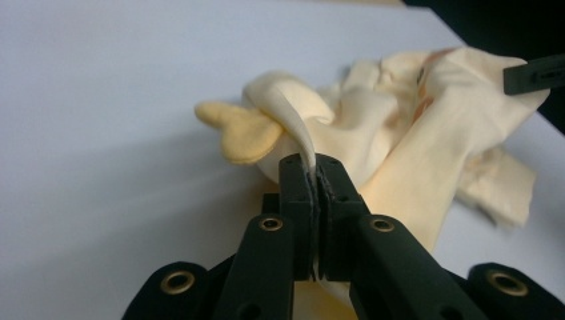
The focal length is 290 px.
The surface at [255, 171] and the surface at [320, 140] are 2.8 inches apart.
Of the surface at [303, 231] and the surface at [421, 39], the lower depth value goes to the surface at [303, 231].
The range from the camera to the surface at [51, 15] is 8.0 inches.
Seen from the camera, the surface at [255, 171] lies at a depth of 7.7 inches.
